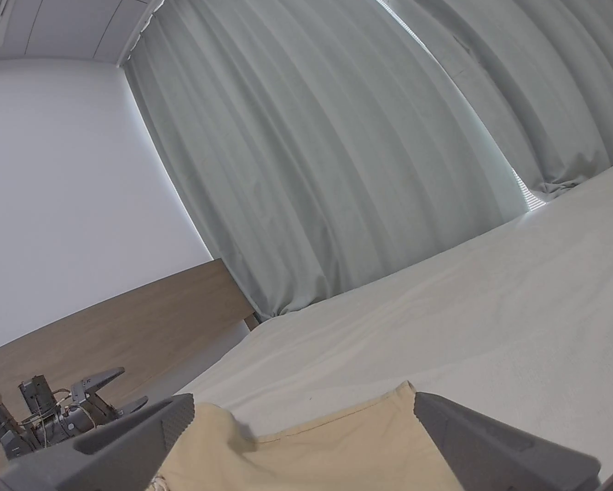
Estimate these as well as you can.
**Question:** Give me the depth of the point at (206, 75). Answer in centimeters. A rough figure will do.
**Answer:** 119 centimeters

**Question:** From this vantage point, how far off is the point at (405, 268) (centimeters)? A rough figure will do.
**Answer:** 93 centimeters

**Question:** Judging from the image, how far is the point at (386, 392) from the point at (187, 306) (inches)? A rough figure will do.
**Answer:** 43 inches

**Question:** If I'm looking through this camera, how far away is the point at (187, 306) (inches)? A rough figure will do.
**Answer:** 43 inches

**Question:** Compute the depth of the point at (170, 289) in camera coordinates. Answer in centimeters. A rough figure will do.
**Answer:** 107 centimeters

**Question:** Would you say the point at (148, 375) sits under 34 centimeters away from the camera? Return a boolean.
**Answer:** False

